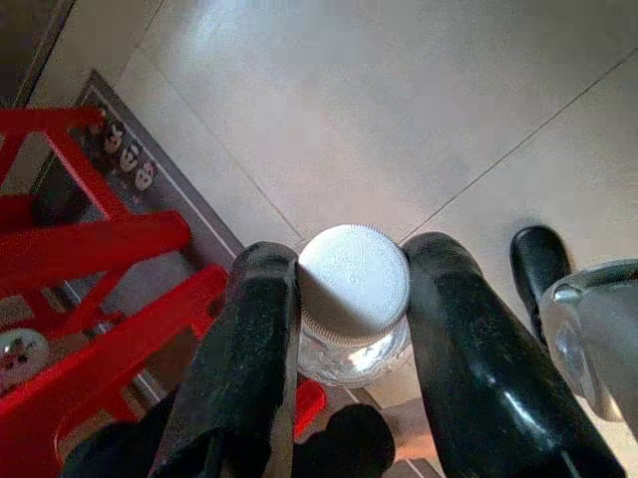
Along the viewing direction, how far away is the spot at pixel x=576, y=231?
57.5 cm
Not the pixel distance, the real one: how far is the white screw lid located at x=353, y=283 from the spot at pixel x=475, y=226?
58.3 cm
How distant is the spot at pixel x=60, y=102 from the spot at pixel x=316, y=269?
105.9 cm
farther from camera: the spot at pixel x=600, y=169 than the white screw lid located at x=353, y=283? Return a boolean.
true
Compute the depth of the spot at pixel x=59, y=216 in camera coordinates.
94.2 cm
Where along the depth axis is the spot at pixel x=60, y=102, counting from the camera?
91.8 cm
